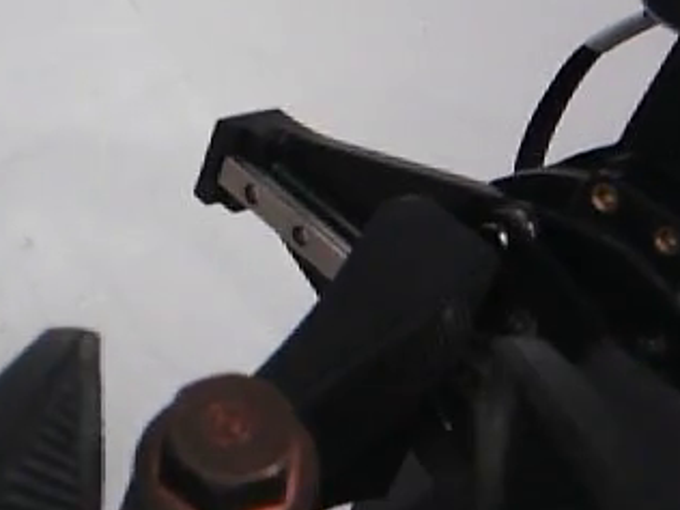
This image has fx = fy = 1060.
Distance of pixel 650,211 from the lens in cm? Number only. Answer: 18.2
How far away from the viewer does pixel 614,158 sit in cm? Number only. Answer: 21.1
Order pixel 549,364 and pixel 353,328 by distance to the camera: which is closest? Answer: pixel 549,364
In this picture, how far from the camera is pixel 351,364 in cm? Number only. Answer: 15.4
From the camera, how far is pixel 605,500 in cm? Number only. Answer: 8.8
